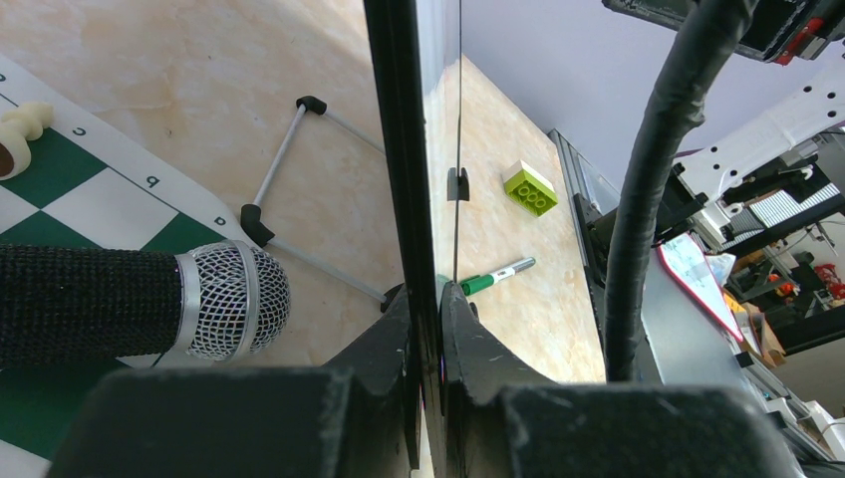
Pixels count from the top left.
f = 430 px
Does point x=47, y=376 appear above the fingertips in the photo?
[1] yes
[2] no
2
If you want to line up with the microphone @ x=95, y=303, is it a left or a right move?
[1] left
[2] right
1
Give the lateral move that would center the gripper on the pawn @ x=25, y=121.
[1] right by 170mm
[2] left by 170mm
2
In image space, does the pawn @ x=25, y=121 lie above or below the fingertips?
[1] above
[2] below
1
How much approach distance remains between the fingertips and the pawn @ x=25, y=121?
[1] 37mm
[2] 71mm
2
